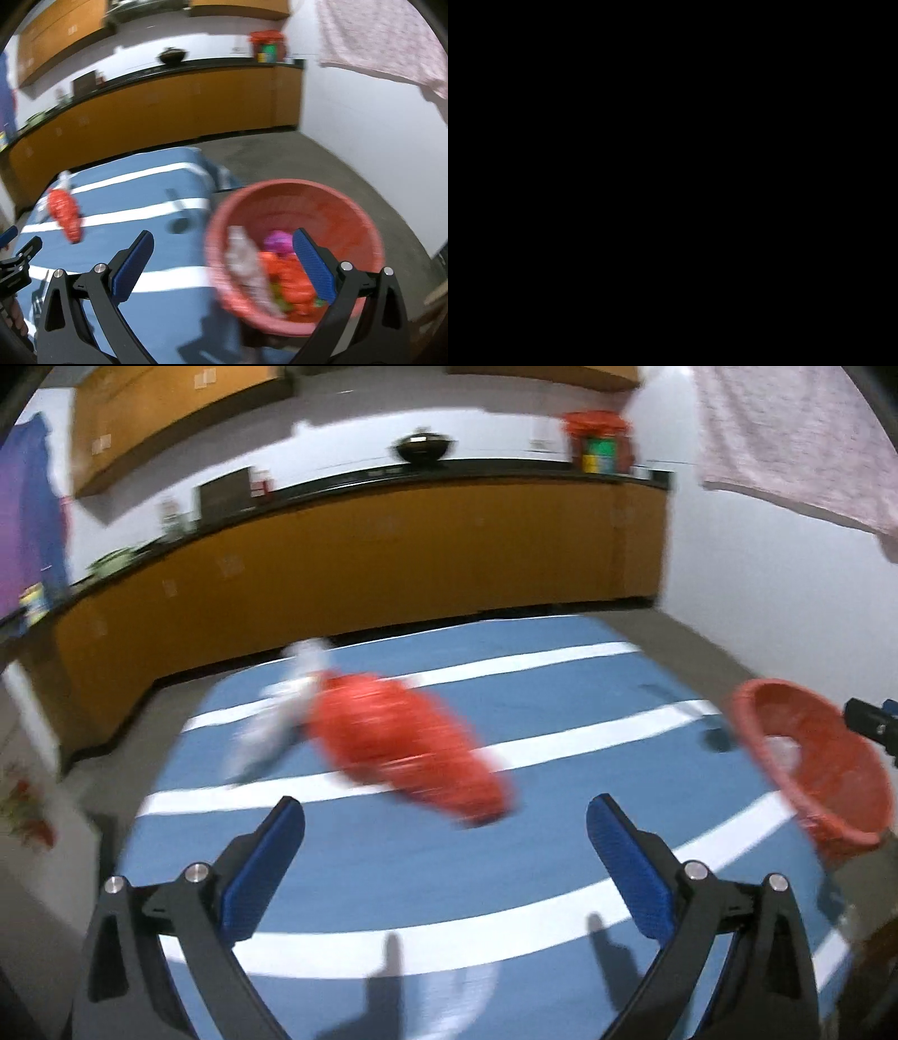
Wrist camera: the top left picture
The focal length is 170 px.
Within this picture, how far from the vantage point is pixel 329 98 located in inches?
47.07

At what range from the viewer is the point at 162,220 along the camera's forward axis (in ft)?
0.828

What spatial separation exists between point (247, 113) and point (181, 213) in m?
1.543

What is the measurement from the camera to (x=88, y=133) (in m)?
1.273

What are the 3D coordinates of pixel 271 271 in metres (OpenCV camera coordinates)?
(0.090, 0.168, 0.286)

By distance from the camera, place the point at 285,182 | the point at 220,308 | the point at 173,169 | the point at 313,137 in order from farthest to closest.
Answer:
1. the point at 313,137
2. the point at 173,169
3. the point at 285,182
4. the point at 220,308

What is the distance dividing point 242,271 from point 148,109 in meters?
1.542

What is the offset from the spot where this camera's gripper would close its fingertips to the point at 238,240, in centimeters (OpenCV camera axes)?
(1.9, 4.7, 10.8)

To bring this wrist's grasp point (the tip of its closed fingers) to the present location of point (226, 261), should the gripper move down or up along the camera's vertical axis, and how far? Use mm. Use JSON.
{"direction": "down", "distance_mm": 65}

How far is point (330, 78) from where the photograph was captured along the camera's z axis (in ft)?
3.586

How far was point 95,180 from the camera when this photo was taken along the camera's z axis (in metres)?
0.367

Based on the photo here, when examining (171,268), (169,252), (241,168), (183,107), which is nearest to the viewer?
(171,268)

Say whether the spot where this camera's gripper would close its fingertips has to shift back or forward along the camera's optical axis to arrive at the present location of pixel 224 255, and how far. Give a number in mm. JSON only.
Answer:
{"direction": "forward", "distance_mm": 80}

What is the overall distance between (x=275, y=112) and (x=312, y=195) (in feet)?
5.144

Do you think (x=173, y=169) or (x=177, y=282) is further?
(x=173, y=169)

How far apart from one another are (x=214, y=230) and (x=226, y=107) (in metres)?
1.490

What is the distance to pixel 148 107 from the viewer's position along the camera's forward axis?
133.5 cm

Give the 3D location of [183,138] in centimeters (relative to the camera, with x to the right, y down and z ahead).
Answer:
(-39.4, -42.0, 160.5)

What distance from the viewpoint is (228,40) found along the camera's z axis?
151.3cm

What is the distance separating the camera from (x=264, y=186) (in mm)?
309

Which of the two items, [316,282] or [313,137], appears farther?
[313,137]

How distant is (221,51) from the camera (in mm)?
1590

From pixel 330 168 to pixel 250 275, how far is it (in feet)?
4.305

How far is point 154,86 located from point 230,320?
1590mm

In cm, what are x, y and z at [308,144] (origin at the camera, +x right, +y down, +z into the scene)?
(84.7, -38.4, 155.7)

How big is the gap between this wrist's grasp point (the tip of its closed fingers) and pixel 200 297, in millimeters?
98

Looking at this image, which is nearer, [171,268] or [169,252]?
[171,268]
